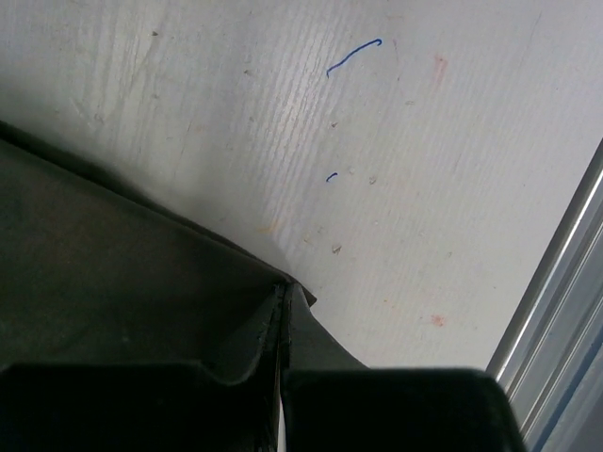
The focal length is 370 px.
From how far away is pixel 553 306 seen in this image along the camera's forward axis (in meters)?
0.20

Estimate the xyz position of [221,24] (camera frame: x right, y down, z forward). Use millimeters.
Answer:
(-28, -66, 118)

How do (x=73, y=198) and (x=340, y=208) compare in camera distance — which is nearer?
(x=73, y=198)

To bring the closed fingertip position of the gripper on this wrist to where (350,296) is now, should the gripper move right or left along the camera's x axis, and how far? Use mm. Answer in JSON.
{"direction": "right", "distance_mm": 28}

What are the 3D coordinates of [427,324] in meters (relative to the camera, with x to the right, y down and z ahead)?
(0.060, 0.048, 0.184)

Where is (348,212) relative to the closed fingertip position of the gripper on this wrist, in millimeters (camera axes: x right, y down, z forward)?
(25, -31, 4)

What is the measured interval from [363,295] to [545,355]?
0.427 feet

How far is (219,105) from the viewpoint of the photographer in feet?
0.41

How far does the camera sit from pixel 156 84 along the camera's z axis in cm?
11.8

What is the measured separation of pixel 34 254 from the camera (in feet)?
0.41

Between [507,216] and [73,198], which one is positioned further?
[507,216]

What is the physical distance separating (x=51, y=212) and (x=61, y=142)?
0.02 m

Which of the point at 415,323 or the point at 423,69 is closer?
the point at 423,69

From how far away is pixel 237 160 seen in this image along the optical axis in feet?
0.44

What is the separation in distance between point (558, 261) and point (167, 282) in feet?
0.64

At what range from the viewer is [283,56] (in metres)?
0.13

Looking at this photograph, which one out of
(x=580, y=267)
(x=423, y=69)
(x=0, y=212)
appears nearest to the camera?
(x=0, y=212)

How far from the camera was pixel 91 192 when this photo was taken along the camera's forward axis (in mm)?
122

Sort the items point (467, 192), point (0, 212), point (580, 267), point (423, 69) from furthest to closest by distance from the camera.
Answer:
point (580, 267) > point (467, 192) > point (423, 69) > point (0, 212)

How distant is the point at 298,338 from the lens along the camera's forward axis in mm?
90

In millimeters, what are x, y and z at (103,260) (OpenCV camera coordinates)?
(-74, 11, 132)

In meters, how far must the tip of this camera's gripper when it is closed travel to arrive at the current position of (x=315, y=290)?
0.02

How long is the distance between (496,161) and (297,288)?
0.350 ft

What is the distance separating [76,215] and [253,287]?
69 mm

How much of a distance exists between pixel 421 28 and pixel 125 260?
139mm

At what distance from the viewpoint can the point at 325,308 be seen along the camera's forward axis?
16.4 centimetres

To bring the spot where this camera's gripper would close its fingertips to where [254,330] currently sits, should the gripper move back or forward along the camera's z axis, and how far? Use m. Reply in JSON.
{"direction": "back", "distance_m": 0.053}
